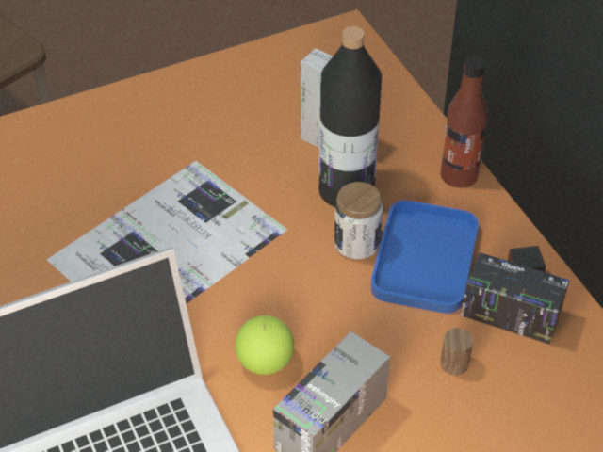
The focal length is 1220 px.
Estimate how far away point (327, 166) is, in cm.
182.9
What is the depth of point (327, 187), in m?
1.863
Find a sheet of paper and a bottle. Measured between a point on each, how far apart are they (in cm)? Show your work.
Sheet of paper: pixel (179, 221), depth ≈ 186.2 cm
Bottle: pixel (349, 117), depth ≈ 173.7 cm
Gap across the image ≈ 29.5 cm
Depth gap = 186.2 − 173.7 = 12.5 cm
Distance = √(gap across the image² + depth gap²) = √(29.5² + 12.5²) = 32.0 cm
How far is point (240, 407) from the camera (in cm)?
163.6
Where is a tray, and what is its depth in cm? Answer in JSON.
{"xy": [425, 256], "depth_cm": 181.3}
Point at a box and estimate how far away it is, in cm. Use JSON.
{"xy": [333, 398], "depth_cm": 152.9}
